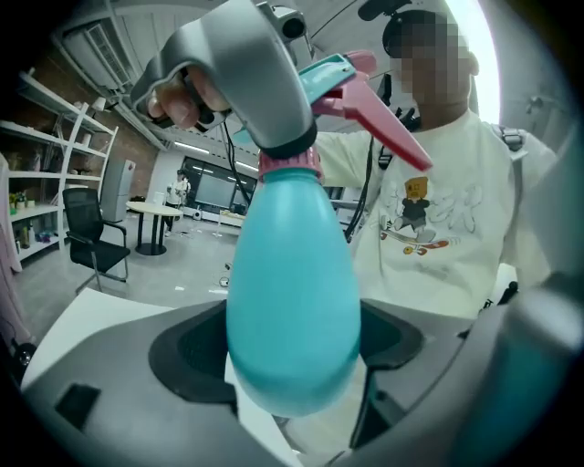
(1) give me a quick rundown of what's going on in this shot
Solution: A wide-angle view of an indoor workspace, with a spray bottle up close between dark gripper jaws and a grey handheld device above it. A person in a printed light top stands behind it, face blurred out. Shelves, a chair and a round table are further back on the left.
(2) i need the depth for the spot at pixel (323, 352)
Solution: 5.4cm
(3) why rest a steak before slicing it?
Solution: Resting helps the meat hold on to its juices when you cut it.
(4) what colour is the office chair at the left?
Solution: The chair is black.
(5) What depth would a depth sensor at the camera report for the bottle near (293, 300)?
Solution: 5.8cm
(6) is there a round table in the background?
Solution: Yes, there's a round table in the background on the left.
